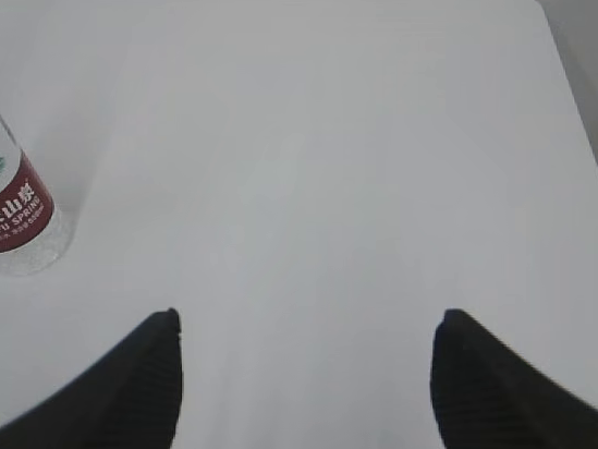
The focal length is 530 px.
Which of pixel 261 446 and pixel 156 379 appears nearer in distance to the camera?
pixel 156 379

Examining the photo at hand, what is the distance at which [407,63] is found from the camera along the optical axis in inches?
20.45

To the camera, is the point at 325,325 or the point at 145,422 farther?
the point at 325,325

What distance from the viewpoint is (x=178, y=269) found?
15.40 inches

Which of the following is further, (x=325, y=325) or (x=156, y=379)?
(x=325, y=325)

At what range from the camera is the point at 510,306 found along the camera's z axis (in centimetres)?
36.4

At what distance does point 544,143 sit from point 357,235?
0.188m

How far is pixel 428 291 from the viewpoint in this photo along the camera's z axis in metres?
0.373

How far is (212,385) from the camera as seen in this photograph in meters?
0.340

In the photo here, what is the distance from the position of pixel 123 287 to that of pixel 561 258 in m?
0.315

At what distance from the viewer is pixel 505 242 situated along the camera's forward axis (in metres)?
0.395

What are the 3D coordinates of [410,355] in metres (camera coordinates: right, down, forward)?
(0.072, 0.085, 0.346)

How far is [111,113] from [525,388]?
1.556 ft

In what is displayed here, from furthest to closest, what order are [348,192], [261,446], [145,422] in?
1. [348,192]
2. [261,446]
3. [145,422]

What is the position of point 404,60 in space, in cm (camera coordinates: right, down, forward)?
(10.4, -16.1, 52.3)

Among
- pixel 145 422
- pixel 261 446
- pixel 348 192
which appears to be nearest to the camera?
pixel 145 422

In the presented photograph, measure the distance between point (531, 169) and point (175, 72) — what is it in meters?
0.338

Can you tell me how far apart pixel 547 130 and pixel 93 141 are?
1.298 feet

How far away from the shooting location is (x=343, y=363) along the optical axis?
1.130ft

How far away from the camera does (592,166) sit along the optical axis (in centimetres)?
43.7

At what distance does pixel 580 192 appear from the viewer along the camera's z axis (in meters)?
0.421

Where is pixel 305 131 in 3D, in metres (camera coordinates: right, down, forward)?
(0.006, -0.082, 0.470)

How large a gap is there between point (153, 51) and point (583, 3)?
0.477 metres
